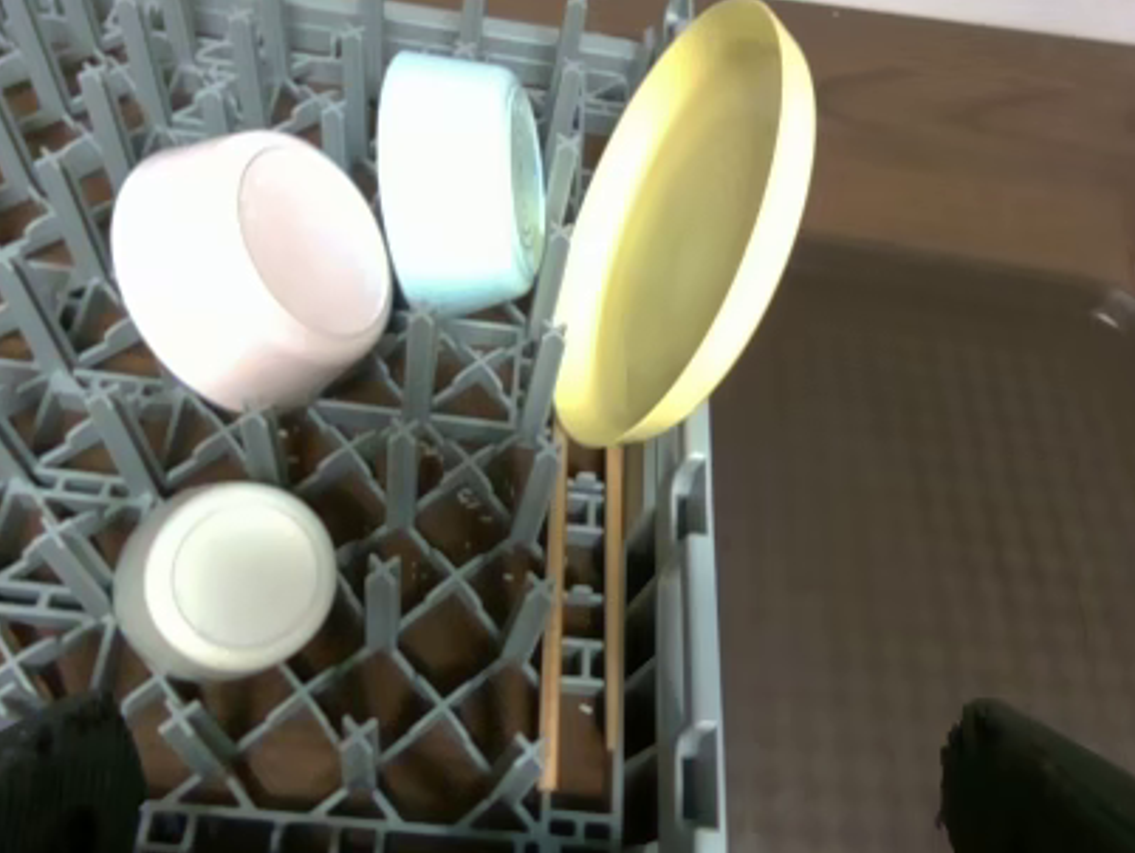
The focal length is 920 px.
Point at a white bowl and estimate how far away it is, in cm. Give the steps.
Location: (247, 241)
Endpoints: (221, 140), (284, 404)
Apparent span = sqrt((284 - 221)^2 + (404 - 140)^2) = 271 px
Physical span: about 10.2 cm
Distance from the camera = focal length * physical span / apparent span = 920 * 10.2 / 271 = 34.6 cm
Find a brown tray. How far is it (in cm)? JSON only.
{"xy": [989, 546], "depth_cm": 44.5}
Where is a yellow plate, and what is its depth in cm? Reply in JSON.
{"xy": [698, 187], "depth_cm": 39.0}
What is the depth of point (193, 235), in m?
0.330
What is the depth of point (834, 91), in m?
0.614
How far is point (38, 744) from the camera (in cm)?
8.0
